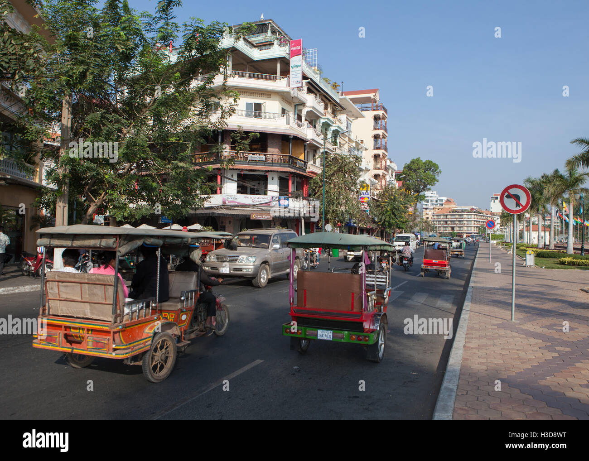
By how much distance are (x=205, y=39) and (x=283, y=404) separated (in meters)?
12.3

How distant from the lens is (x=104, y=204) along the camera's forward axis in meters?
14.2

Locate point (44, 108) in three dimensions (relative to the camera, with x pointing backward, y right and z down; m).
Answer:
(-11.90, -7.47, -3.63)

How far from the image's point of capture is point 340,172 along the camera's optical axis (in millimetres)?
37594

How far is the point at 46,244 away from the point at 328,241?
4.00 metres

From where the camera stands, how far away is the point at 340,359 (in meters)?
6.61

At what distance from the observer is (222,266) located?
14484 millimetres

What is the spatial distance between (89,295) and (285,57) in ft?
109

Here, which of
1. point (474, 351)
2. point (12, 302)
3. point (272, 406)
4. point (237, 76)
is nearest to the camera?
point (272, 406)

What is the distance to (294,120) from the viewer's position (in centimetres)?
3506

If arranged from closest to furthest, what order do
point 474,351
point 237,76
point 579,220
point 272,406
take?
point 272,406, point 474,351, point 237,76, point 579,220

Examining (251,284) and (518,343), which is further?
(251,284)

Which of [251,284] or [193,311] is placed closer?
[193,311]

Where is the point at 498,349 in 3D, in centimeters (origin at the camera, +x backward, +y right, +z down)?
(-680, 348, 203)

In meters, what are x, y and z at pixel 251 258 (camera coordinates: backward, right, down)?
(-14.35, -1.54, 1.00)

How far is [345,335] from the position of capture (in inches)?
239

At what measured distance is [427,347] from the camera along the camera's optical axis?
24.7ft

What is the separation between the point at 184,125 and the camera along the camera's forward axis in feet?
49.3

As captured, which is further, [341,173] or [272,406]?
[341,173]

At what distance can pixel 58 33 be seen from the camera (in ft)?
39.3

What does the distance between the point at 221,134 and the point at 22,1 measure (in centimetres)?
1784

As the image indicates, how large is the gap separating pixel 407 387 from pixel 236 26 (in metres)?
33.1
